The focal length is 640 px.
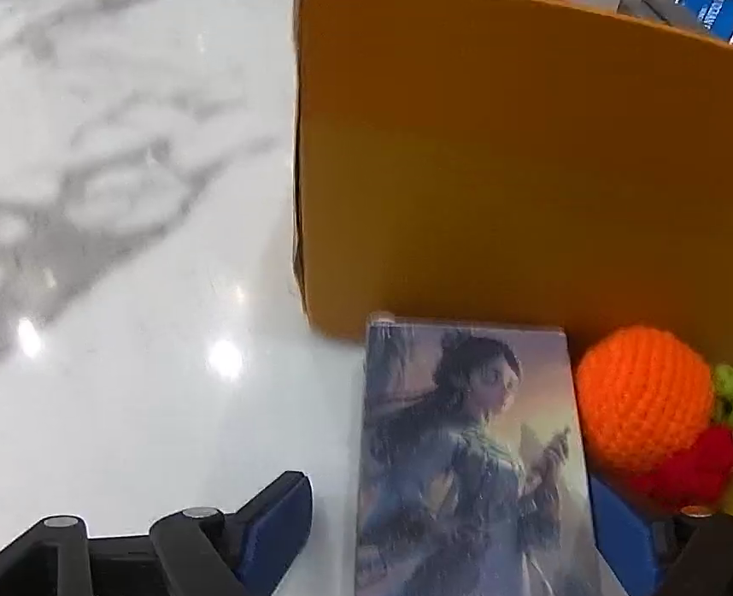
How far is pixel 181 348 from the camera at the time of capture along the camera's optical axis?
19.5 cm

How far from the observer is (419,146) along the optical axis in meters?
0.137

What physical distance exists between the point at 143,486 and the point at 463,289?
0.103 metres

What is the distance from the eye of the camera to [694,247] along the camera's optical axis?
0.469ft

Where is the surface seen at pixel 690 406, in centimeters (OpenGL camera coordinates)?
(8.1, -2.7, -14.4)

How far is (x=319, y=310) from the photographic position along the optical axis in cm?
18.7

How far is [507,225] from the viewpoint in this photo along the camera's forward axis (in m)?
0.150

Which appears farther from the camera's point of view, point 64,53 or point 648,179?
point 64,53

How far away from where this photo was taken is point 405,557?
0.429ft

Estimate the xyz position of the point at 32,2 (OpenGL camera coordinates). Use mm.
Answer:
(-251, 216, -387)

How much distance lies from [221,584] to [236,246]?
6.21 inches

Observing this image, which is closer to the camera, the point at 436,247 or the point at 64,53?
the point at 436,247

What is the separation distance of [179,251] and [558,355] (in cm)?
13.5

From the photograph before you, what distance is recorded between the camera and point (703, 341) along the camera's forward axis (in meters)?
0.168

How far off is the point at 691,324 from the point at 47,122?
291mm

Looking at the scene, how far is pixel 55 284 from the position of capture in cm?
21.1

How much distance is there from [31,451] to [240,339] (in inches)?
2.96

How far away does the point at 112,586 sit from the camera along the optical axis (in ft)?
0.288

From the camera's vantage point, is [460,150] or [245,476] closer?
[460,150]

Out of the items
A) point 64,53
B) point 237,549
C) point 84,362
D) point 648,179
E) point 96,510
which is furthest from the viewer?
point 64,53

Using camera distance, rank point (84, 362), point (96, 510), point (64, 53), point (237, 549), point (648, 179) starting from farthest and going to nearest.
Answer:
1. point (64, 53)
2. point (84, 362)
3. point (96, 510)
4. point (648, 179)
5. point (237, 549)

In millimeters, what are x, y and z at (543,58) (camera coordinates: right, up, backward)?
(33, 47, -116)
